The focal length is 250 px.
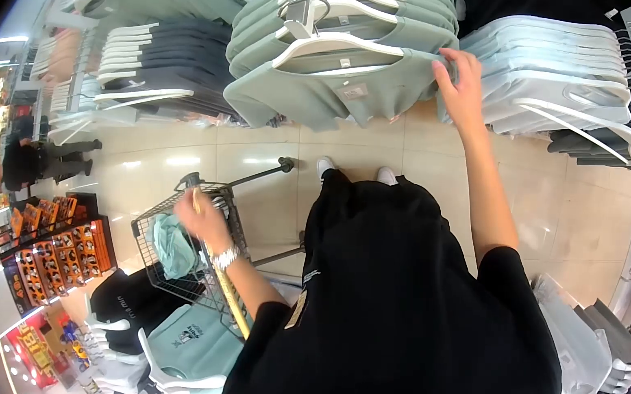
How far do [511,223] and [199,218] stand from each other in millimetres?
549

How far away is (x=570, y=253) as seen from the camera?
113.3 centimetres

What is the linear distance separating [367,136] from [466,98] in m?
1.072

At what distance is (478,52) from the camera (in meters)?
0.363

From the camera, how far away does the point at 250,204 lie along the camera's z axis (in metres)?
1.660

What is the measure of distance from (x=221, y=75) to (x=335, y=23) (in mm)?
317

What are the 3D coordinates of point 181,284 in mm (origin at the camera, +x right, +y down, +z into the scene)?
(-674, 417, 1059)

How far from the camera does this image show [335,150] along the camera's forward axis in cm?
141.5

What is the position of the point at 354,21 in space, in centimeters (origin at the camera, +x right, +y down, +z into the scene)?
(5.9, -31.1, 36.0)

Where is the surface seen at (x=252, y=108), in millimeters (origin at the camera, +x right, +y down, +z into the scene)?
(-151, -209, 557)

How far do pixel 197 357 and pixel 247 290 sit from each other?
64.3 cm

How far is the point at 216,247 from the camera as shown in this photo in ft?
1.491

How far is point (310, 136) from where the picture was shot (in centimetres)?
143.1

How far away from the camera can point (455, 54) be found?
0.288m

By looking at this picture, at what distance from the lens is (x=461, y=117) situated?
0.315 m

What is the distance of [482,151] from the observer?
1.030 feet

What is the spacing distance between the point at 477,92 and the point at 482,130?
0.198 ft

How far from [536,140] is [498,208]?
1.259 m
